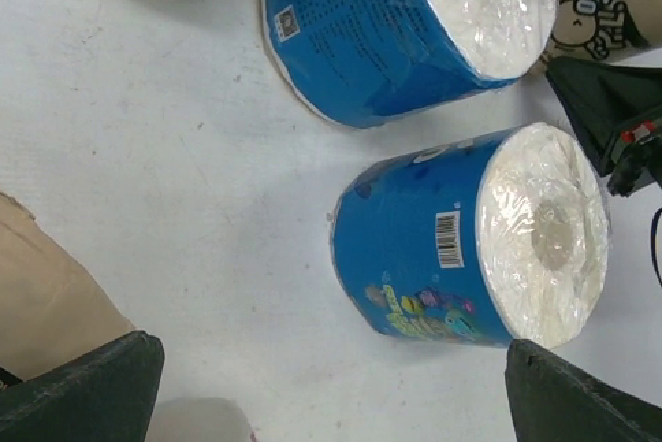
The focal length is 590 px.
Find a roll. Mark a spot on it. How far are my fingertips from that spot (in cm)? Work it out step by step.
Where the fingertips would meet: pixel (330, 348), depth ≈ 14.9 cm
Roll: pixel (408, 26), depth ≈ 24.7 cm
Ahead = object depth - fingertip depth = 24.7 - 14.9 = 9.8 cm
Right of the fingertips ≈ 2.9 cm
Down from the fingertips ≈ -12.3 cm
Total distance = sqrt(ahead^2 + right^2 + down^2) = sqrt(9.8^2 + 2.9^2 + (-12.3)^2) = 16.0 cm
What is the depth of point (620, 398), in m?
0.10
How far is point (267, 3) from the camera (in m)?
0.30
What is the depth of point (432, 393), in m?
0.38
